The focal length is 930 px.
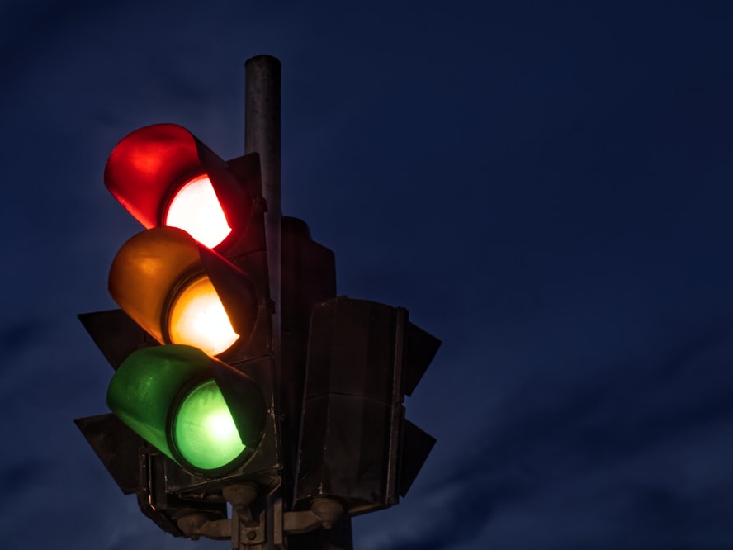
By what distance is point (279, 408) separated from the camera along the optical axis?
9.14ft

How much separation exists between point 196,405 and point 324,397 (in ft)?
1.51

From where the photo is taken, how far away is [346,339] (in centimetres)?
306

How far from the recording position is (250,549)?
9.14 ft

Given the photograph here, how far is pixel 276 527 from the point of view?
2824 millimetres

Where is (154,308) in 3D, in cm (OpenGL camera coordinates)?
(-66, -10, -291)

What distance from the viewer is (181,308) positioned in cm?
290

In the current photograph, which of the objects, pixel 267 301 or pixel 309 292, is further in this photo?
pixel 309 292

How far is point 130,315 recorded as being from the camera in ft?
9.51

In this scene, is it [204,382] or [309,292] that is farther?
[309,292]

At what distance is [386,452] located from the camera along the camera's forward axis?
2934 mm

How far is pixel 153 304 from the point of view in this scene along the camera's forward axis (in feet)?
9.54

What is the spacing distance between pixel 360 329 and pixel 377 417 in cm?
30

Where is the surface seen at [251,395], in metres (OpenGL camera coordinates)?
(-0.33, -0.35, -2.69)

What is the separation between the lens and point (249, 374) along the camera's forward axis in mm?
2843

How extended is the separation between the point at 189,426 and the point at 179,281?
18.4 inches

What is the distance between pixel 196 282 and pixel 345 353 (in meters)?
0.54

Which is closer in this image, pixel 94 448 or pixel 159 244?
pixel 159 244

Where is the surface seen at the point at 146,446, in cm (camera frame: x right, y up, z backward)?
(-74, -57, -311)

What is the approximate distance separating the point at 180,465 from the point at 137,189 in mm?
1051

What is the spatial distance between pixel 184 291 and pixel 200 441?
19.0 inches
